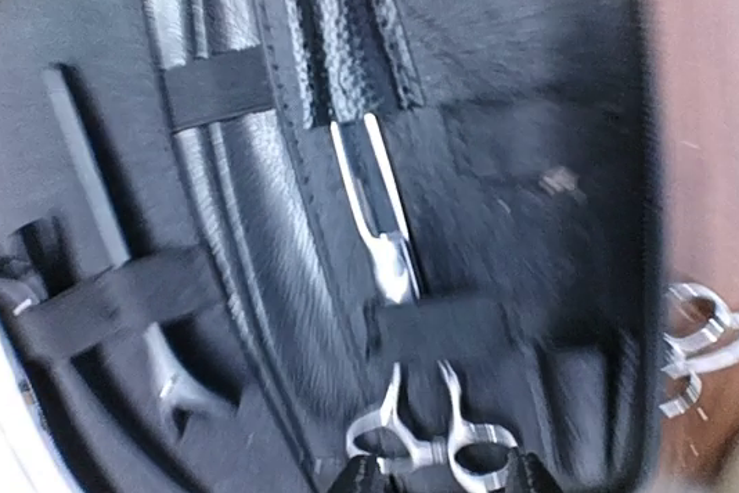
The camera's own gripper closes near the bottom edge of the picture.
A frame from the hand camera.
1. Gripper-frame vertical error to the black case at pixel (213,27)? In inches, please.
3.6 up
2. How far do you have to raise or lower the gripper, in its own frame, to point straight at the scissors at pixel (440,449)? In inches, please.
1.4 down
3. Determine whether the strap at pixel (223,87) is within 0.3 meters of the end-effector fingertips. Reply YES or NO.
YES
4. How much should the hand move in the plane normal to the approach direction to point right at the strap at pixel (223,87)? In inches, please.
2.2 left, 3.0 up
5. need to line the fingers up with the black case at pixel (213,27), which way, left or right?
left
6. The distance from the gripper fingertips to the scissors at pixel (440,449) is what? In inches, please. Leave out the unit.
2.0
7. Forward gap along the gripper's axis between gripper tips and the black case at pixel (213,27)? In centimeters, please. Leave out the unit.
5.2
